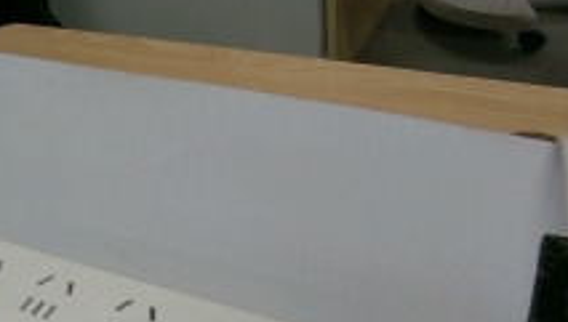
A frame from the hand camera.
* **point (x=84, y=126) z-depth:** 38cm
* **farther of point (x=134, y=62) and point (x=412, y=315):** point (x=134, y=62)
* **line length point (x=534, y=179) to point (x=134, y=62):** 31cm
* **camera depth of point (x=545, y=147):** 34cm
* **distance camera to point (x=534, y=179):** 32cm
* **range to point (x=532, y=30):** 163cm
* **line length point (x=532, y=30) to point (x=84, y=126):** 150cm
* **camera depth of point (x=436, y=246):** 29cm
